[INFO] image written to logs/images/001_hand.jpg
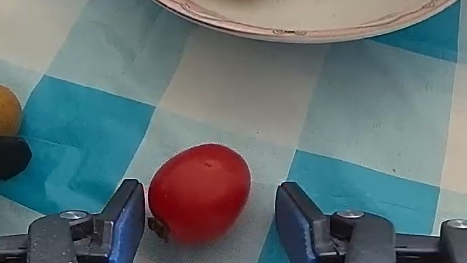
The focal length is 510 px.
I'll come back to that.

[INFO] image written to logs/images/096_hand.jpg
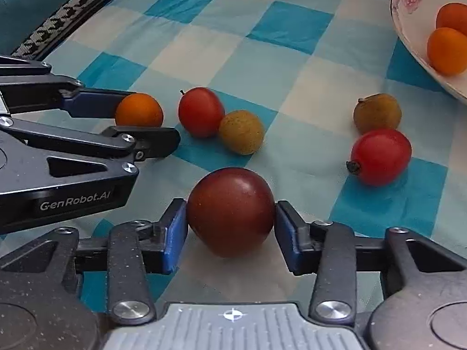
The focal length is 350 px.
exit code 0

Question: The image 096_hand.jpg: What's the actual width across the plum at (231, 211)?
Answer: 3.5 cm or so.

